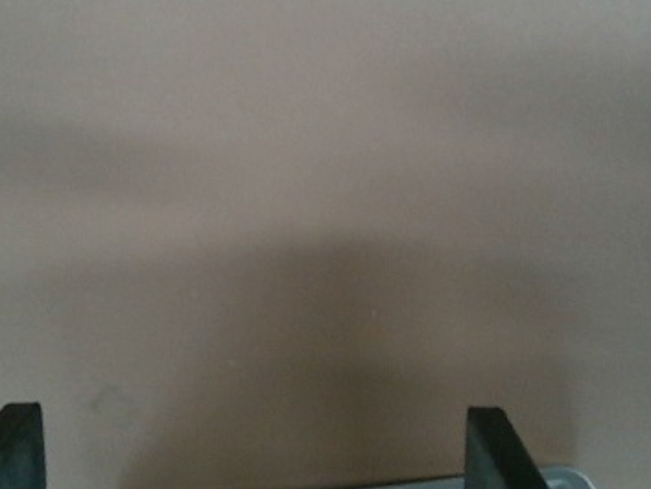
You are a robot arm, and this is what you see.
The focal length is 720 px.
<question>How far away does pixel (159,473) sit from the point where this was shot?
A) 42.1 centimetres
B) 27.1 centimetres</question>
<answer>A</answer>
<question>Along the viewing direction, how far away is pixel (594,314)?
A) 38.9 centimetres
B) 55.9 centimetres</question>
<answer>A</answer>
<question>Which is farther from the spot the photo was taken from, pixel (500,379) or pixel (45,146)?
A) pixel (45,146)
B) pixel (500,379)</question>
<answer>B</answer>
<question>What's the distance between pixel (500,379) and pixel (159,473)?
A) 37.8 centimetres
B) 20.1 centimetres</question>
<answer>B</answer>
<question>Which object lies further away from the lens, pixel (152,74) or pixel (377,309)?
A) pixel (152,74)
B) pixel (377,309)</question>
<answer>B</answer>
